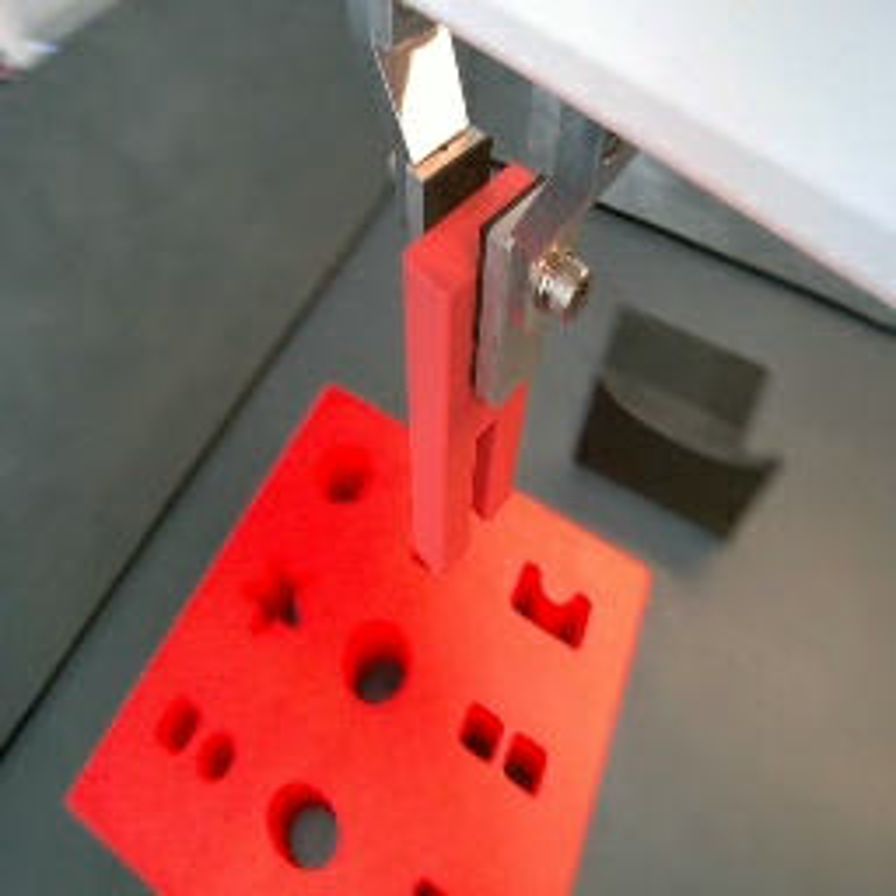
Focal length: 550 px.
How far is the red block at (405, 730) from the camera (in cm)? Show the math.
Physical size ≈ 22.8 cm
Edge pixels: (190, 604), (582, 835)
Size in the image = √((582 − 190)² + (835 − 604)²) = 455 px
Depth = focal length × physical size / size in the image = 550 × 22.8 / 455 = 27.6 cm
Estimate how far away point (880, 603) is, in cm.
36.9
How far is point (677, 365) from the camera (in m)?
0.429
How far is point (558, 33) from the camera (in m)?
0.076
